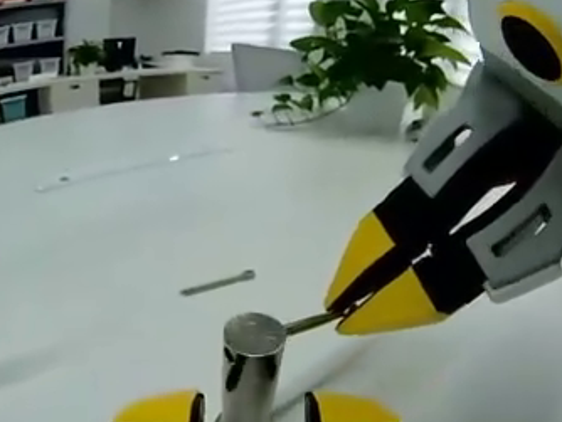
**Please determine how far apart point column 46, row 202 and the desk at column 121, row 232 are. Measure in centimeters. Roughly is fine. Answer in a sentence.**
Taking depth into account, point column 46, row 202 and the desk at column 121, row 232 are 12 centimeters apart.

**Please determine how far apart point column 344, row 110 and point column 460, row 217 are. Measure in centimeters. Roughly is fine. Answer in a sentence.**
Taking depth into account, point column 344, row 110 and point column 460, row 217 are 70 centimeters apart.

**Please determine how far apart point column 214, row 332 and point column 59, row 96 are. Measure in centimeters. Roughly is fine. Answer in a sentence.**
Taking depth into account, point column 214, row 332 and point column 59, row 96 are 270 centimeters apart.

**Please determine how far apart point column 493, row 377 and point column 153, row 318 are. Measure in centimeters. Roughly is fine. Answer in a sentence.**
Taking depth into account, point column 493, row 377 and point column 153, row 318 are 21 centimeters apart.

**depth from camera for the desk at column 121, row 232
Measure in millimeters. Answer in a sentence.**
In camera coordinates, the desk at column 121, row 232 has a depth of 276 millimeters.

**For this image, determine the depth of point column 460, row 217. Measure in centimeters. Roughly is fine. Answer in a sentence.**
Along the camera's viewing axis, point column 460, row 217 is 14 centimeters out.

